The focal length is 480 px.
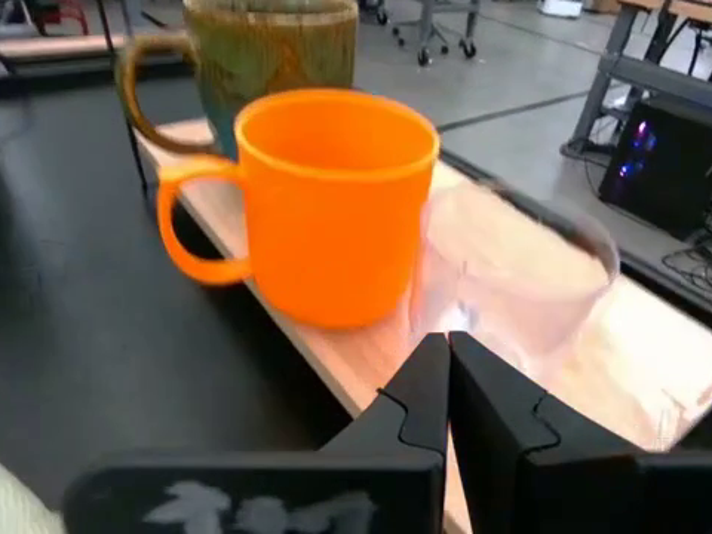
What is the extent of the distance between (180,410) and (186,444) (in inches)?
0.81

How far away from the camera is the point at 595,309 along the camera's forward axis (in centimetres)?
26.6

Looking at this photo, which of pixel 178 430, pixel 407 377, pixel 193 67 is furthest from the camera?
pixel 193 67

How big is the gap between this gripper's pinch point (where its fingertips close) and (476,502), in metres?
0.036

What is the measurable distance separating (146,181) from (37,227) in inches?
3.50

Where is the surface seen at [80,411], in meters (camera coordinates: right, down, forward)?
(-0.138, 0.073, 0.252)

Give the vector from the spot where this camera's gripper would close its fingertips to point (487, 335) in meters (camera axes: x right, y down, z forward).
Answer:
(0.034, 0.009, 0.085)

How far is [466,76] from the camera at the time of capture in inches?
127.22

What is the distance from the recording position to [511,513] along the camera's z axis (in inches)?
2.42

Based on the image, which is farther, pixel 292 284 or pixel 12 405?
pixel 12 405

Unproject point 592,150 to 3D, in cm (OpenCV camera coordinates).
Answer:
(128.8, -63.5, 249.7)

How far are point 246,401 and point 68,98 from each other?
0.444 metres

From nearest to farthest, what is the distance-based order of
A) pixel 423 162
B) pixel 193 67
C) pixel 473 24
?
pixel 423 162 → pixel 193 67 → pixel 473 24

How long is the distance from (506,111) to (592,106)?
53.1 centimetres

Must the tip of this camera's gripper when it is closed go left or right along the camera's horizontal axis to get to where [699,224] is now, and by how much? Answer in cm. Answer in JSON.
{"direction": "right", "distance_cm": 143.3}

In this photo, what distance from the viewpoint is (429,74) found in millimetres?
3177

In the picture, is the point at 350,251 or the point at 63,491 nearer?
the point at 350,251

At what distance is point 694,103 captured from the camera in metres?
1.860

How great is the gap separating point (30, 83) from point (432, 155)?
0.539 metres

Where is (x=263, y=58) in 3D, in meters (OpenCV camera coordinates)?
(-0.050, -0.113, 0.264)

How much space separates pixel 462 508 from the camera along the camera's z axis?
178 millimetres

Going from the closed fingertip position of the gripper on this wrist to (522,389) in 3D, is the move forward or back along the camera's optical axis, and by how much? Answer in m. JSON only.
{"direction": "back", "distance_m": 0.036}

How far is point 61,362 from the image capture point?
0.274 metres

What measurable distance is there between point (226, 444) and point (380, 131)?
0.174 meters

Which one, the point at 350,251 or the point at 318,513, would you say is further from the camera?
the point at 350,251

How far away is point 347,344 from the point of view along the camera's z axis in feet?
0.781

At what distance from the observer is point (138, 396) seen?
261 mm
